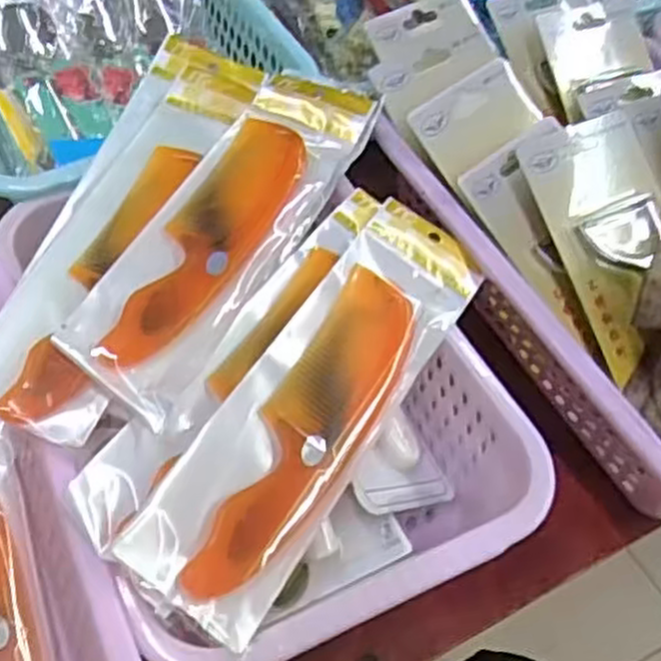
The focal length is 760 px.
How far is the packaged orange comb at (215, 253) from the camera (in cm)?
43.3
